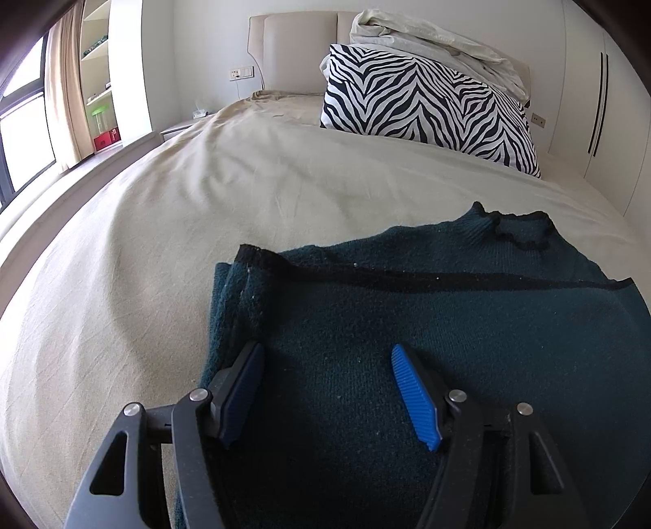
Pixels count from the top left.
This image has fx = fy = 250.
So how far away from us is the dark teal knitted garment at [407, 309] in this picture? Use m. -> 0.124 m.
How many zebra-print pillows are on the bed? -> There is one zebra-print pillow on the bed.
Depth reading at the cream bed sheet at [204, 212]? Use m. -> 0.208 m.
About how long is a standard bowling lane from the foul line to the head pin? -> About 18 metres (60 feet)
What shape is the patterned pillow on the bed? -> The patterned pillow is roughly rectangular.
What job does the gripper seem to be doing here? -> It seems to be folding or handling a piece of clothing on a bed.
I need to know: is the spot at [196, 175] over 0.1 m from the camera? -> Yes.
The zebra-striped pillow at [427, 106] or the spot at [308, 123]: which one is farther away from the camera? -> The spot at [308, 123].
